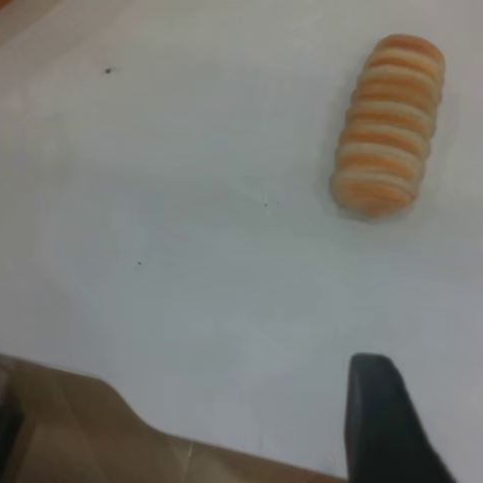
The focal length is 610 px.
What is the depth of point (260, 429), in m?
0.40
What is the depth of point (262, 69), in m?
0.49
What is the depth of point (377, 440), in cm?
9.2
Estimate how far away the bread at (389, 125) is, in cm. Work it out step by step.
Actual size ≈ 14.2 cm
Edges: (366, 216), (413, 35)
Apparent size = √((413 − 366)² + (216 − 35)²) = 187 px
Distance from the camera = focal length × actual size / apparent size = 610 × 14.2 / 187 = 46.3 cm
